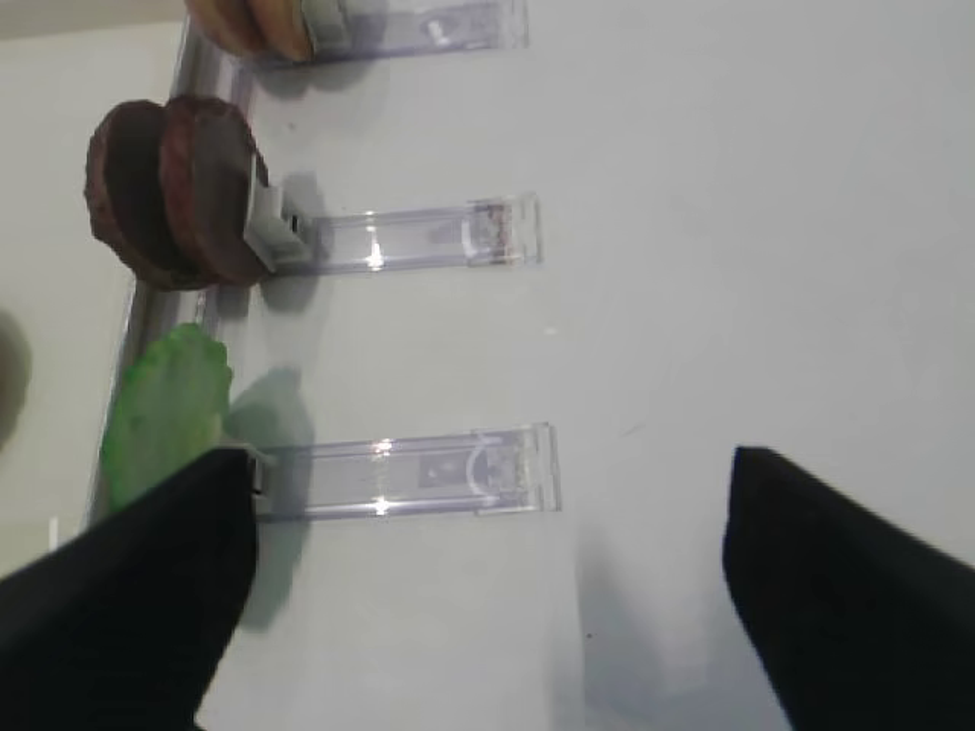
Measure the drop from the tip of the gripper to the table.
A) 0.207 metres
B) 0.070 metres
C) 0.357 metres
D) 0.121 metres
A
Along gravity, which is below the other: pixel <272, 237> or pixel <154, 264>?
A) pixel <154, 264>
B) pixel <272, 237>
B
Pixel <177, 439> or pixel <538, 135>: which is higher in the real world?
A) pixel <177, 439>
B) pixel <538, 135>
A
